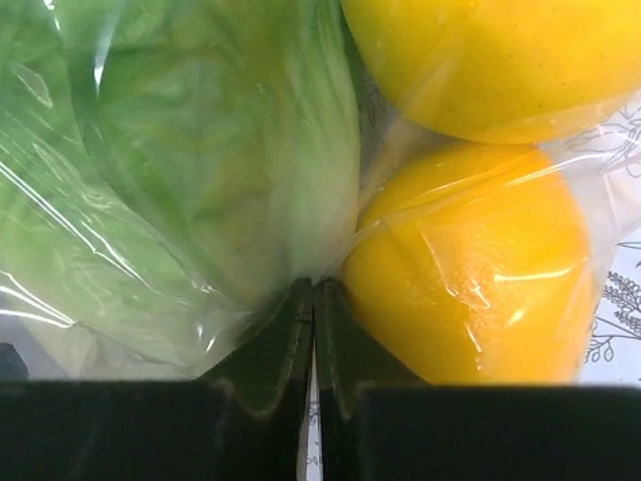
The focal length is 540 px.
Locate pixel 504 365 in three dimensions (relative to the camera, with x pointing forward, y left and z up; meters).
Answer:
(0.124, -0.042, -0.029)

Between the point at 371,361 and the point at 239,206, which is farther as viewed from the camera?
the point at 239,206

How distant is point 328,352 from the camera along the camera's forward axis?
0.305 feet

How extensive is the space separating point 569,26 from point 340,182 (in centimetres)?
6.7

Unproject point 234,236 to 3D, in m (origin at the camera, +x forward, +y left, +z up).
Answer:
(0.153, 0.024, 0.001)

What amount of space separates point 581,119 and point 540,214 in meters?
0.025

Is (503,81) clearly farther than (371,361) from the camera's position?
Yes

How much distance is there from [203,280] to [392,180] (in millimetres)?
61

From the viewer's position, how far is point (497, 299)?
12.2 centimetres

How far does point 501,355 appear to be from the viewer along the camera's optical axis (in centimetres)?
12.4

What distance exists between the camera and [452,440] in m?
0.032

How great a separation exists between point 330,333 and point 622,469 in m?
0.073

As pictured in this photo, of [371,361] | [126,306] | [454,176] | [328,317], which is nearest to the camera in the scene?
[371,361]

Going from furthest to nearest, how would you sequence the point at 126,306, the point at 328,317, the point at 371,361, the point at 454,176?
the point at 126,306, the point at 454,176, the point at 328,317, the point at 371,361

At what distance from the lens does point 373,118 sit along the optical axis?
0.155 meters

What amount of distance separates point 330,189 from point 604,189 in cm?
8.6

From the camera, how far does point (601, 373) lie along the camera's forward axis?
0.181 meters

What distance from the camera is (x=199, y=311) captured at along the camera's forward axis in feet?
0.514

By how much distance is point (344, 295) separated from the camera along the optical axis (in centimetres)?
13.5

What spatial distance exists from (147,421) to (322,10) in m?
0.134

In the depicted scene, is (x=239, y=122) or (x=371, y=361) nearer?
(x=371, y=361)

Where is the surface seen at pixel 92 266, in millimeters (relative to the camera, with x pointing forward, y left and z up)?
(154, 66, -7)

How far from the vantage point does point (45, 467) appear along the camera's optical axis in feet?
0.103
